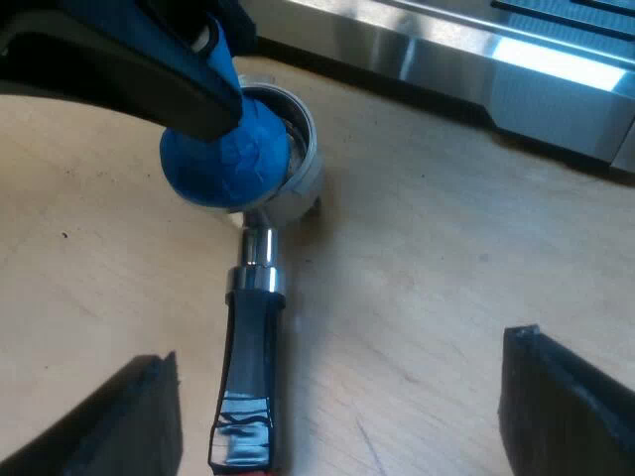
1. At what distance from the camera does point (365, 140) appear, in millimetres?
330
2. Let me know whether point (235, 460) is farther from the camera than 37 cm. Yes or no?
no
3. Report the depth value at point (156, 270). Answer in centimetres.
30.5
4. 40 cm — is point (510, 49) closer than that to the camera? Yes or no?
yes
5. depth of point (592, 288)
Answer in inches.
10.9
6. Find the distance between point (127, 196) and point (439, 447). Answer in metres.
0.204
